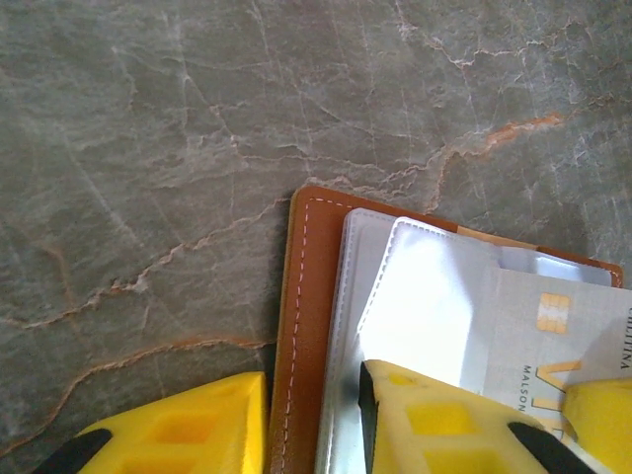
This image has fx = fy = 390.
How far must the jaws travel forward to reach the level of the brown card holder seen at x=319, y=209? approximately 2.2 centimetres
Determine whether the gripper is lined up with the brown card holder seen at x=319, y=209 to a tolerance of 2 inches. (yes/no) yes
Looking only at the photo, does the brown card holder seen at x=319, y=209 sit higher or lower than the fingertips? higher
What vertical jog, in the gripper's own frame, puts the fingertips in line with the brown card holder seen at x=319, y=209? up by 3.6 centimetres
